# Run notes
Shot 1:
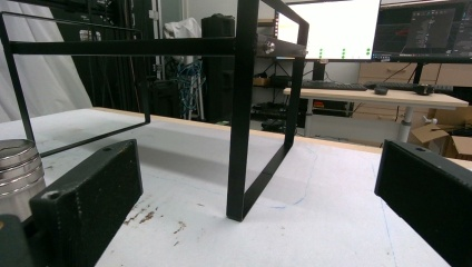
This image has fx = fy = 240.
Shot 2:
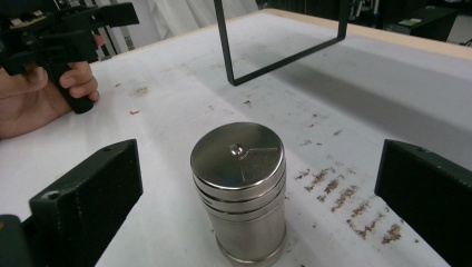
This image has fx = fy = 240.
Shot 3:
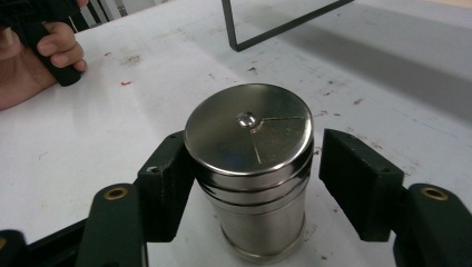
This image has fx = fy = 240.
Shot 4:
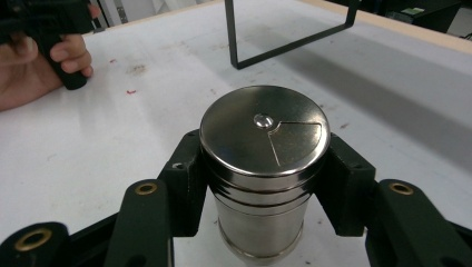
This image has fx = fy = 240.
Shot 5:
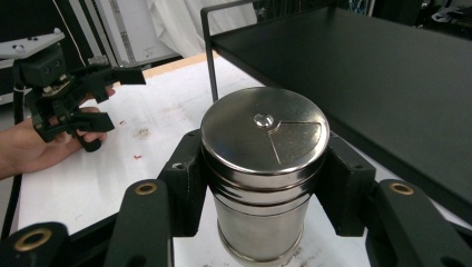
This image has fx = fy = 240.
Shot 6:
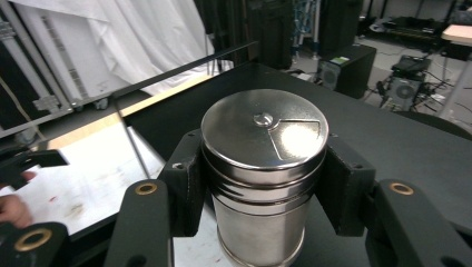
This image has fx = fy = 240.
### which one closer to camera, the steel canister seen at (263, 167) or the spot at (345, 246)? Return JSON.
{"answer": "steel canister seen at (263, 167)"}

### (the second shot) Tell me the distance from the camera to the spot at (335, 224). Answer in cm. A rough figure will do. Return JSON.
{"answer_cm": 15}

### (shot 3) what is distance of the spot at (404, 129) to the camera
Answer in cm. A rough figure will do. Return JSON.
{"answer_cm": 16}

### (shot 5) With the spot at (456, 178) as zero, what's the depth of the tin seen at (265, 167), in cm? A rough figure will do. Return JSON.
{"answer_cm": -6}

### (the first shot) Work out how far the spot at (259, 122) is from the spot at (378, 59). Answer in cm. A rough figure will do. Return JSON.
{"answer_cm": 181}

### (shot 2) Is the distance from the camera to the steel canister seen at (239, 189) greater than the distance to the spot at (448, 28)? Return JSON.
{"answer": false}

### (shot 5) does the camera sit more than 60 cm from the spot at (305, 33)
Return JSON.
{"answer": false}

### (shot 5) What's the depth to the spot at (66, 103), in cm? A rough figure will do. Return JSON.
{"answer_cm": 29}

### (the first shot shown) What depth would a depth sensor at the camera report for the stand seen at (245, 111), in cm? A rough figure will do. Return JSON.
{"answer_cm": 18}

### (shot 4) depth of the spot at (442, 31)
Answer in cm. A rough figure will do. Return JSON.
{"answer_cm": 140}

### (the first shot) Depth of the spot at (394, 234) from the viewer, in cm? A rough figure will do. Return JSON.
{"answer_cm": 20}

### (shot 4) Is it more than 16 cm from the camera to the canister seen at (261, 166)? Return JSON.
{"answer": false}

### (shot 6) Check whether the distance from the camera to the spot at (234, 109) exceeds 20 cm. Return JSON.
{"answer": false}

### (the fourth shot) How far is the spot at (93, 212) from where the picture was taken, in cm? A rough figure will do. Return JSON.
{"answer_cm": 17}

